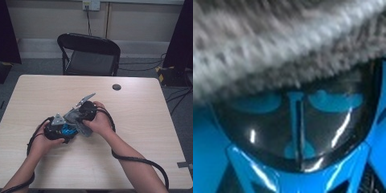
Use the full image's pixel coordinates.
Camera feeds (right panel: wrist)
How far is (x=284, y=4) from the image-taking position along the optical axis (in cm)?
6.8

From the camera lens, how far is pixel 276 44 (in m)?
0.063

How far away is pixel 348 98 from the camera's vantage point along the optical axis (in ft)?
0.285

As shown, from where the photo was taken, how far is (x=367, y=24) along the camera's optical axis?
83 mm

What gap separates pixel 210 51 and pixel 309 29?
0.017m

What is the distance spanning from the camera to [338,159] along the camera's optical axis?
0.080m

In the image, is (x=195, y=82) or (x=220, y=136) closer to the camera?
(x=195, y=82)

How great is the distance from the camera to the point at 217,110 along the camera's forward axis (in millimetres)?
84

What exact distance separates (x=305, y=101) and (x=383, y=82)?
1.9 centimetres

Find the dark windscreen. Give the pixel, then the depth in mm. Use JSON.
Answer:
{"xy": [323, 137], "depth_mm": 82}

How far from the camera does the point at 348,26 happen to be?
2.72 inches

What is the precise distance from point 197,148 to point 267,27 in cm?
3.0

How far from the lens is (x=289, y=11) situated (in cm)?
6.7

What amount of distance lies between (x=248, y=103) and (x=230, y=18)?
25mm

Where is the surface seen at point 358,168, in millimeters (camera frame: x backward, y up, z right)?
(-79, -15, 14)

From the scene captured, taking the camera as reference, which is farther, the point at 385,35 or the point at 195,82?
the point at 385,35

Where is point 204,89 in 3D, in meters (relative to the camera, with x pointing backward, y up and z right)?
(-0.060, 0.001, -0.013)
